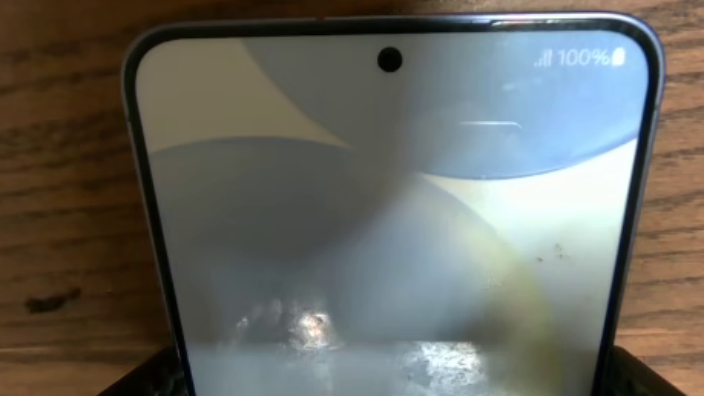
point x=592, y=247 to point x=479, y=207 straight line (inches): 0.8
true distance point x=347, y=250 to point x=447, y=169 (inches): 0.8
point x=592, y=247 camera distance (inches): 2.9
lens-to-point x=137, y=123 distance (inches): 2.9
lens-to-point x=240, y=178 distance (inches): 2.9
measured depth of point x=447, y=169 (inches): 2.8
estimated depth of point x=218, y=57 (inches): 2.7
